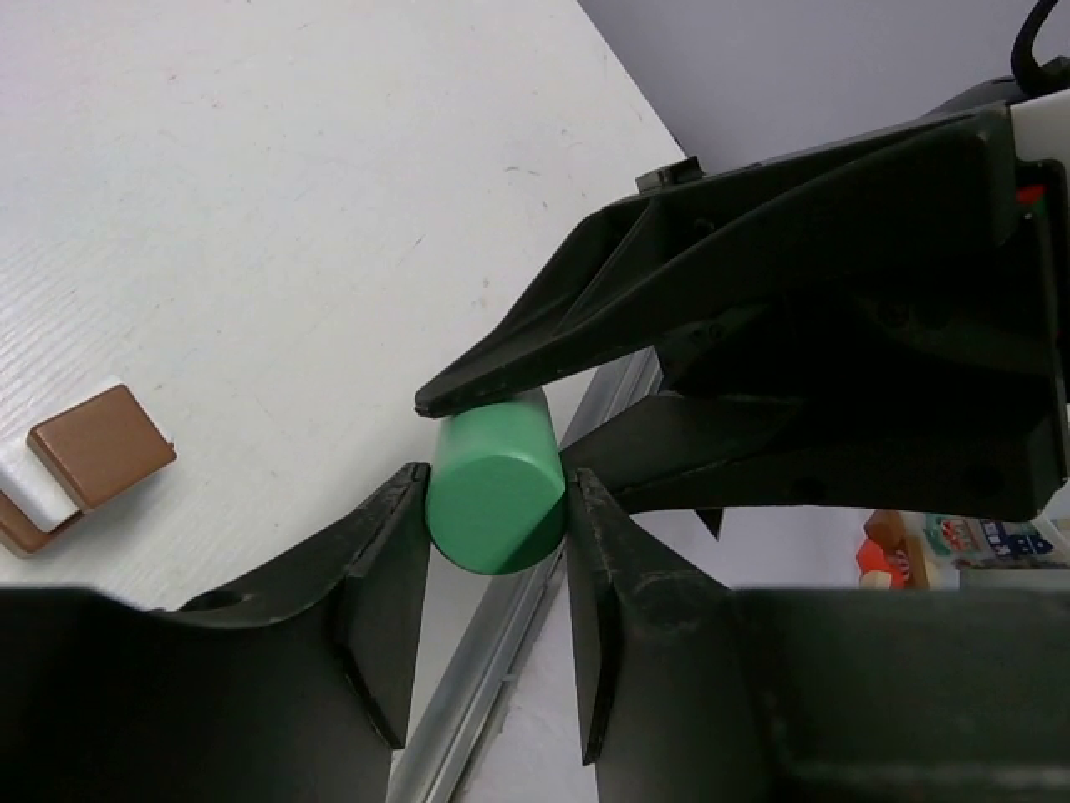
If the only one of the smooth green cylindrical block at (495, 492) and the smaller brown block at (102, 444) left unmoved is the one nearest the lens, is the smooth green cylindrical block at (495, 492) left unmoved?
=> Yes.
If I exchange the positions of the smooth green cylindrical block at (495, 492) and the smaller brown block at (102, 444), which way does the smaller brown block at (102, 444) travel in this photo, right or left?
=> Right.
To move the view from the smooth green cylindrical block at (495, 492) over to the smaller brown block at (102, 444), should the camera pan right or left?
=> Left.
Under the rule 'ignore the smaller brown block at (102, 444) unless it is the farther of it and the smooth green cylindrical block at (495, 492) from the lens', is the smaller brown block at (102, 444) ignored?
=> No.
